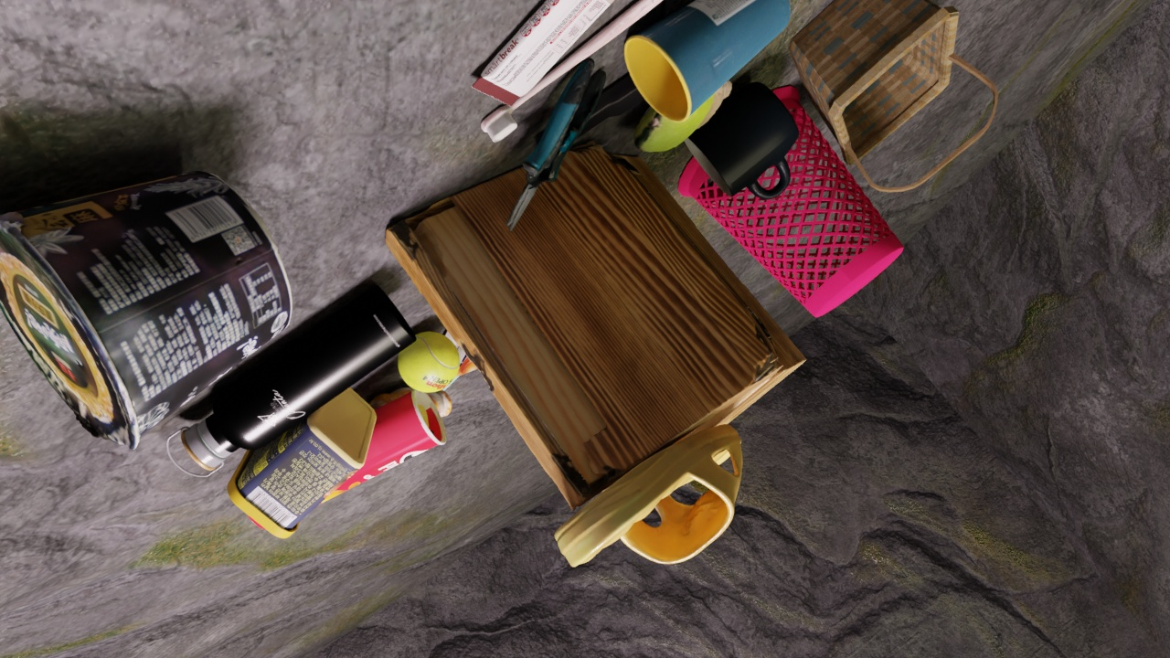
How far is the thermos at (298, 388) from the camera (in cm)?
73.8
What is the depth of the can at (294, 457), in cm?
81.2
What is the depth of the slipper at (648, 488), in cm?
66.5
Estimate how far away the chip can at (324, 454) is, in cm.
92.2
